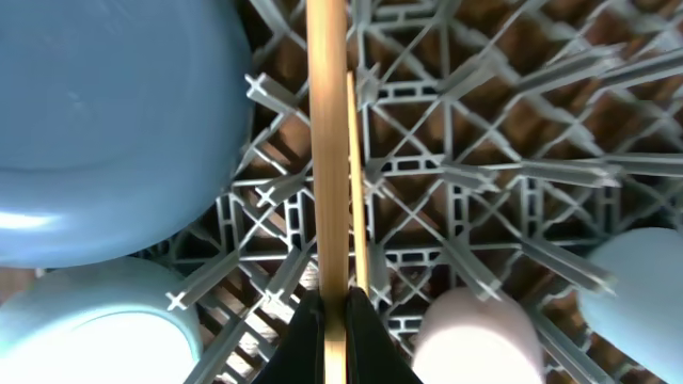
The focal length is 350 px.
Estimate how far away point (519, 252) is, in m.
0.239
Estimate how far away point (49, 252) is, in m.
0.151
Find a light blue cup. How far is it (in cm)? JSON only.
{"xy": [634, 318], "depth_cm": 17.7}
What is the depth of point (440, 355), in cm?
16.2
